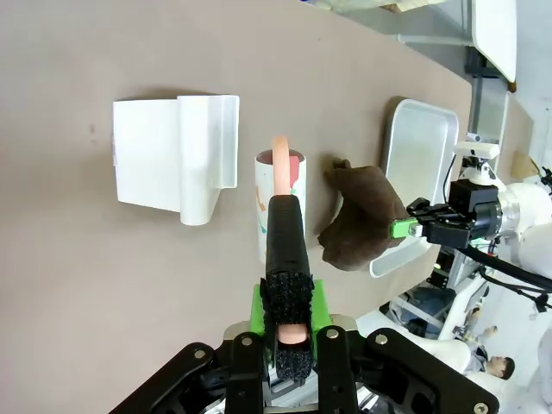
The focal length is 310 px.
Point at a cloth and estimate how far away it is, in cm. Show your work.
Position in the image: (357, 237)
Edges: (359, 268), (369, 167)
Span in the image = sqrt((369 - 359)**2 + (268 - 167)**2) = 101 px
Physical span ~ 14.3 cm
Distance from the camera = focal length * physical span / span in the image = 310 * 14.3 / 101 = 43.9 cm
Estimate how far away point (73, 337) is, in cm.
30.4
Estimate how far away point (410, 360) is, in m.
0.092
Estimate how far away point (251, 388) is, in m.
0.083
